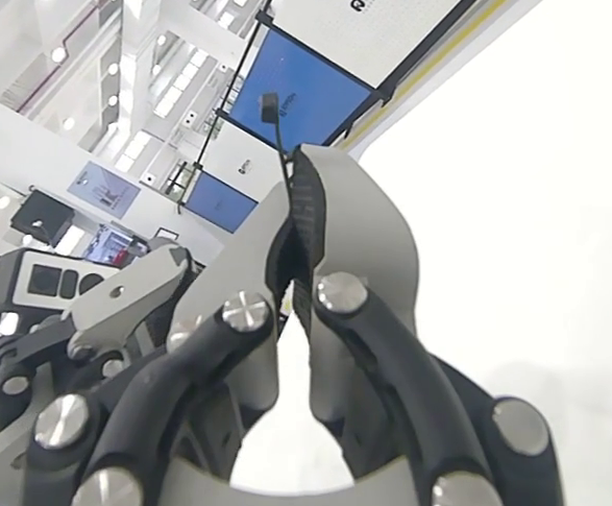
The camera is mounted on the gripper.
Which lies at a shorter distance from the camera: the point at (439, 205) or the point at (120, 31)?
The point at (439, 205)
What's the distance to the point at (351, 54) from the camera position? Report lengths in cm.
312.6 centimeters
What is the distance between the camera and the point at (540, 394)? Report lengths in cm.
23.7 centimeters
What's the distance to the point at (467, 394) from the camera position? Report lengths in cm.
8.2 centimeters
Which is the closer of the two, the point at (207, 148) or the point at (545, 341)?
The point at (545, 341)
